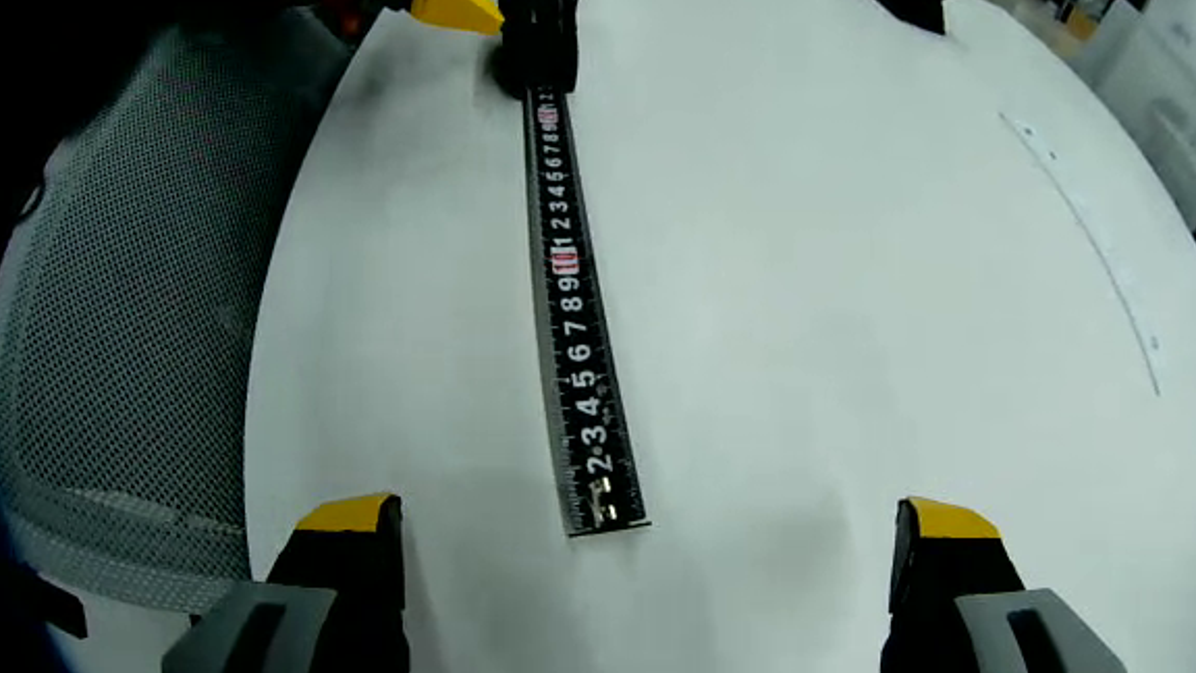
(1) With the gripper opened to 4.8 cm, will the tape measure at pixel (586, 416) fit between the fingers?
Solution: yes
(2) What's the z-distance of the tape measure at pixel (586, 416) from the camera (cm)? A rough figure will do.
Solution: 14
